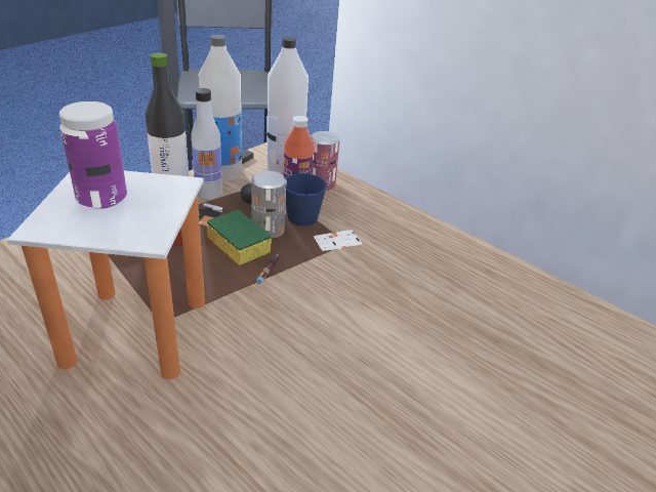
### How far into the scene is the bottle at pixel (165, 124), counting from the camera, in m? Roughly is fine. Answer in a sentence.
The bottle at pixel (165, 124) sits 1.09 m from the camera.

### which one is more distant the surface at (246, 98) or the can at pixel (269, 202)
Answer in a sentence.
Out of the surface at (246, 98) and the can at pixel (269, 202), the one further from the camera is the surface at (246, 98).

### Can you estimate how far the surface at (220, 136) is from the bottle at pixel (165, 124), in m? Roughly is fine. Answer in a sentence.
Measured in 3D, the distance from the bottle at pixel (165, 124) to the surface at (220, 136) is 0.15 m.

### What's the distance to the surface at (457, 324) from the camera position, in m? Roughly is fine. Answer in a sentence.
The surface at (457, 324) is at a depth of 0.95 m.

